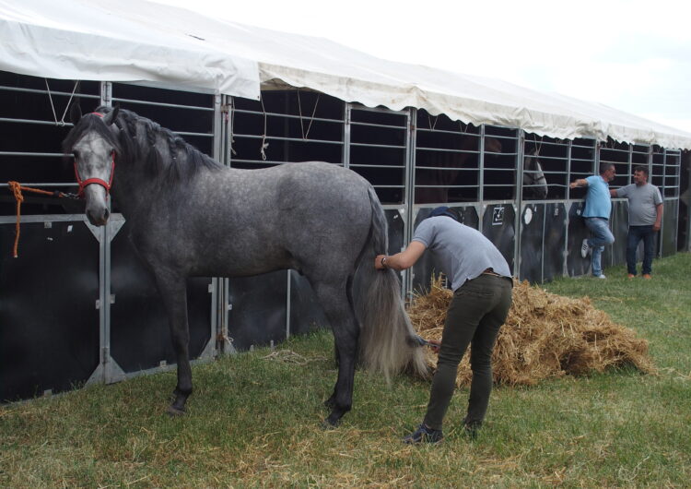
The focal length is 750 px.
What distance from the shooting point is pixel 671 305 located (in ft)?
30.7

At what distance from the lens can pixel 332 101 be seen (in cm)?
930

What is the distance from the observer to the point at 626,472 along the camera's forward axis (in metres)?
4.11

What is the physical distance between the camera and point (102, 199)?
14.4ft

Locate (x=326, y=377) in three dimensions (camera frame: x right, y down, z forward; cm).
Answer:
(-15, 105, 591)

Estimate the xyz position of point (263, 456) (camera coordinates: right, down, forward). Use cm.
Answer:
(-47, 120, 425)

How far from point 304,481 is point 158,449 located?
93cm

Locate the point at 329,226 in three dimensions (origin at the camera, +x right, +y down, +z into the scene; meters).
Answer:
(-0.10, -0.12, 4.83)

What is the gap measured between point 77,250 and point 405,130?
4.15 m

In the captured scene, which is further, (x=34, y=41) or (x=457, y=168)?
(x=457, y=168)

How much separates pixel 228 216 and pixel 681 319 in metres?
5.90

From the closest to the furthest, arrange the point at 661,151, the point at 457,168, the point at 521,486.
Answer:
the point at 521,486
the point at 457,168
the point at 661,151

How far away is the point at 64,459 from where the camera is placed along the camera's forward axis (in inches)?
163

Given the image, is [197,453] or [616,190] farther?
[616,190]

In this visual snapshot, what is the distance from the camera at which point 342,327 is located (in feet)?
15.9

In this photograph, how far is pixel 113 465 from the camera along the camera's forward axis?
4.08m

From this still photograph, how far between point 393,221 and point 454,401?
10.4ft

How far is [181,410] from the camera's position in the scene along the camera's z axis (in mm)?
4969

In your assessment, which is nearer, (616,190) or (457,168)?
(457,168)

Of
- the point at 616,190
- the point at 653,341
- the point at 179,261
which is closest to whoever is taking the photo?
the point at 179,261

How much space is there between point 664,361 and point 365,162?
15.0 ft

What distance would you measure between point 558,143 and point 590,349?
6117 mm

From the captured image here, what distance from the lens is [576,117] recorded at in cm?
1067
